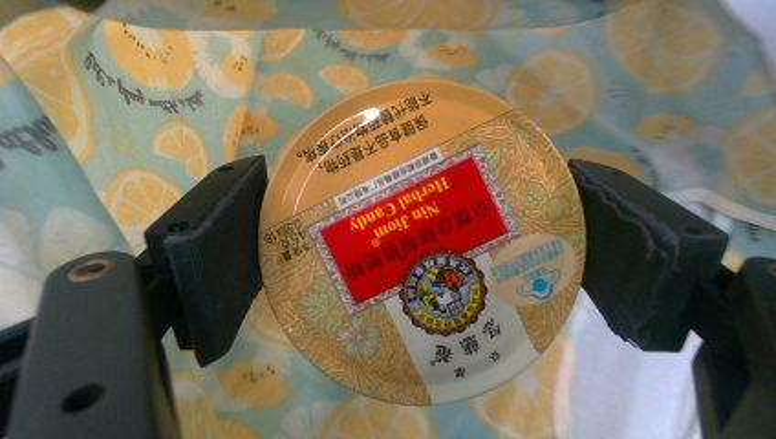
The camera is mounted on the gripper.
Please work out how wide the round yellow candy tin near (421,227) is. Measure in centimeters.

6.5

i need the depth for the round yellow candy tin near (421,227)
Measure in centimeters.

7.8

